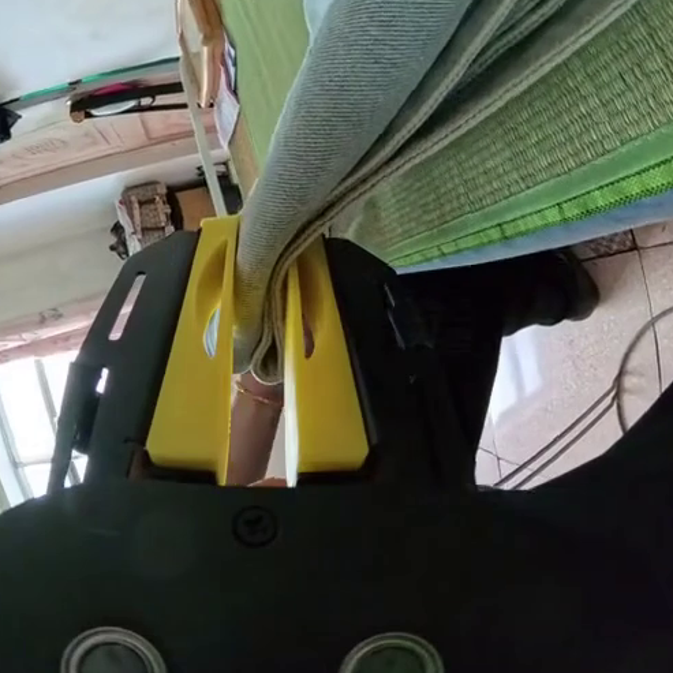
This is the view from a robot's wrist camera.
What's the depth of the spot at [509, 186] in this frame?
Estimated at 30.4 centimetres.

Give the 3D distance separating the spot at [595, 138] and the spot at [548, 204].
Estimated: 7.2 centimetres.

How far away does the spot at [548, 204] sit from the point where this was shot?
Roughly 27.7 centimetres from the viewpoint.

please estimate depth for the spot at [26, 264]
Maybe 319.5 centimetres.

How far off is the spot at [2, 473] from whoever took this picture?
Estimated at 350.2 centimetres.

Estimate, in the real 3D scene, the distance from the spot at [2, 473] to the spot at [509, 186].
Around 556.5 centimetres, point to point.

